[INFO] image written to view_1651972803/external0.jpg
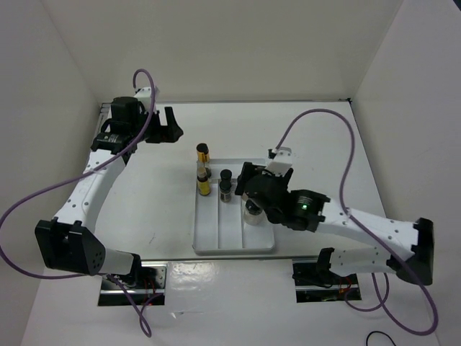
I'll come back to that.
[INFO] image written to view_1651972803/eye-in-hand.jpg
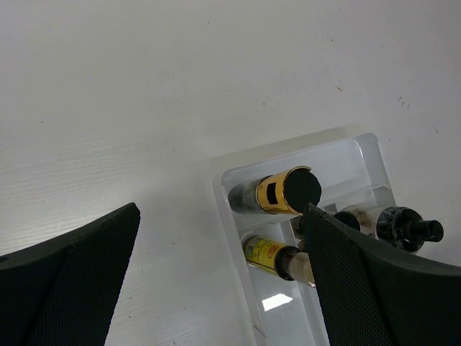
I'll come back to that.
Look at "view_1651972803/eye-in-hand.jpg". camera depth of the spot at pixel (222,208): 39 cm
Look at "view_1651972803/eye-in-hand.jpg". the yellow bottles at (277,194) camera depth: 25 cm
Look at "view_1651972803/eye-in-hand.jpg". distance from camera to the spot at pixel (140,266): 36 cm
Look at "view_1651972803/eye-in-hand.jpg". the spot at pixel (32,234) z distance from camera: 33 cm
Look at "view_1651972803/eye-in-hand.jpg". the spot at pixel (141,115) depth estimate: 38 cm
